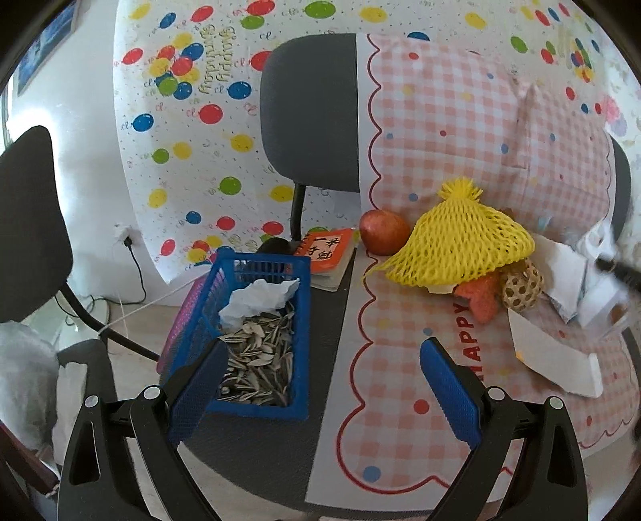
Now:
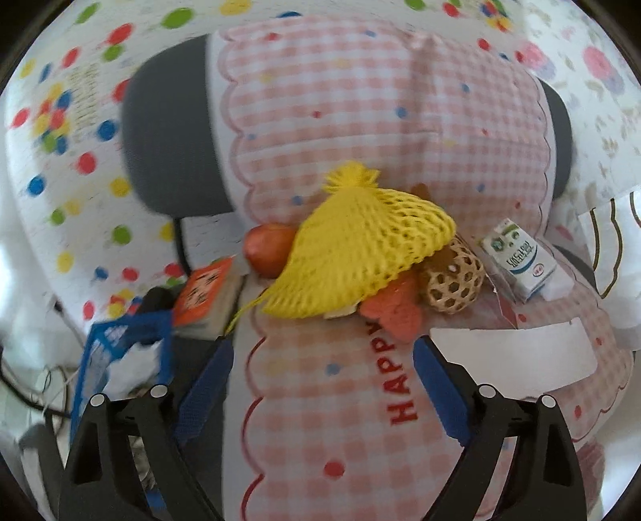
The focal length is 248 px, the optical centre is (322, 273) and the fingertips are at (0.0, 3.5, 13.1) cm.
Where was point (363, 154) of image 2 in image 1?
[471, 174]
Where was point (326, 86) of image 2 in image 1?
[452, 112]
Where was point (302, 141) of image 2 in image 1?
[428, 151]
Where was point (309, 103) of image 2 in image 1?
[438, 122]
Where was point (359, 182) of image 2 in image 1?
[467, 195]
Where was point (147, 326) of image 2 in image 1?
[281, 266]
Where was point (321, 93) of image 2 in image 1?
[448, 116]
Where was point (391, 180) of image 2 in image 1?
[487, 200]
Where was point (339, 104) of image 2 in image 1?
[460, 130]
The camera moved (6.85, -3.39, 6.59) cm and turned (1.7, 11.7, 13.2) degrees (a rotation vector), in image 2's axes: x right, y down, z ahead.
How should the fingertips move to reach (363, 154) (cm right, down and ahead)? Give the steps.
Match in image 1: (471, 174)
Lens distortion: too large to triangulate
Depth by eye: about 26.7 cm
Right of the camera: about 4.9 cm
Down from the camera: about -14.1 cm
From the fingertips = (right, down, depth) - fingertips = (4.9, -14.1, 26.7) - (0.0, 3.5, 13.1) = (4.9, -17.6, 13.6) cm
Between the fingers? no
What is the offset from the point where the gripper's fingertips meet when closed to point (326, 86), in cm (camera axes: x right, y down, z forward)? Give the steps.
Match in image 1: (452, 112)
Lens distortion: too large to triangulate
Depth by eye: about 22.6 cm
Right of the camera: about 0.4 cm
Down from the camera: about -21.5 cm
From the fingertips = (right, down, depth) - fingertips = (0.4, -21.5, 22.6) - (0.0, 3.5, 13.1) = (0.4, -25.0, 9.5) cm
Between the fingers? no
